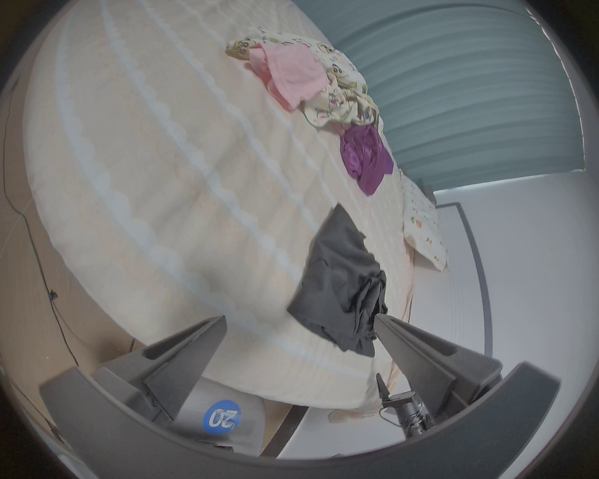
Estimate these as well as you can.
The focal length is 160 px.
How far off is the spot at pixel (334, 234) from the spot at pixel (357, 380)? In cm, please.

Close to 36.2 centimetres.

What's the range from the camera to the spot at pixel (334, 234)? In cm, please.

23.4 centimetres from the camera.

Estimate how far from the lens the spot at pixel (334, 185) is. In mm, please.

Roughly 292 millimetres from the viewpoint.

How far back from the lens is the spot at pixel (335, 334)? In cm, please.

It's 20.9 centimetres away.

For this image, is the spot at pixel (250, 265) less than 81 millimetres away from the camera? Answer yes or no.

No

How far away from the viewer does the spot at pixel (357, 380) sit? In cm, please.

The camera is 29.7 centimetres from the spot at pixel (357, 380).

